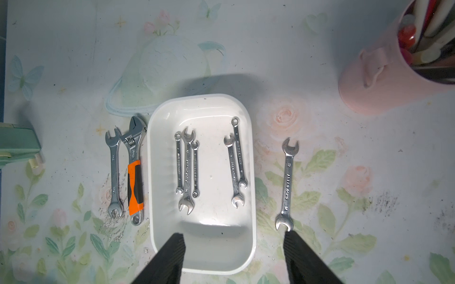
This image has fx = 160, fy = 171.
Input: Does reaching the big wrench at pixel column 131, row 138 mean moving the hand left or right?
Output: left
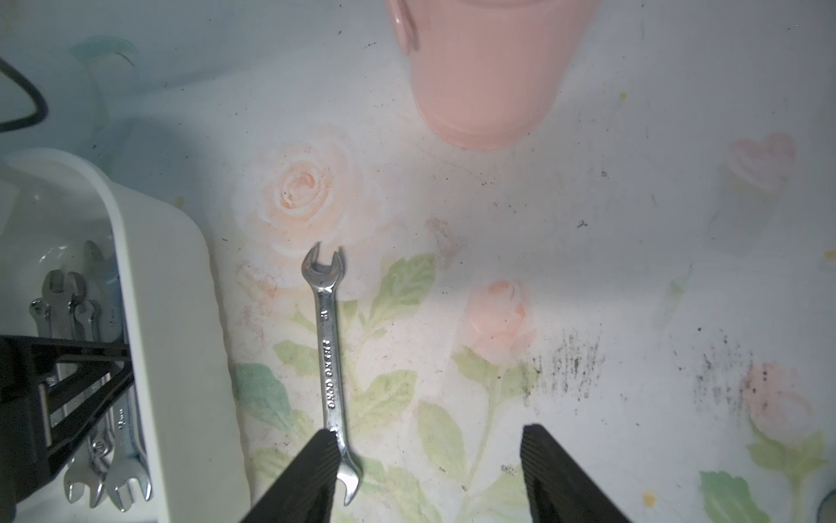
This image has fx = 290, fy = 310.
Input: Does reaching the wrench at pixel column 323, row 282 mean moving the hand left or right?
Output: left
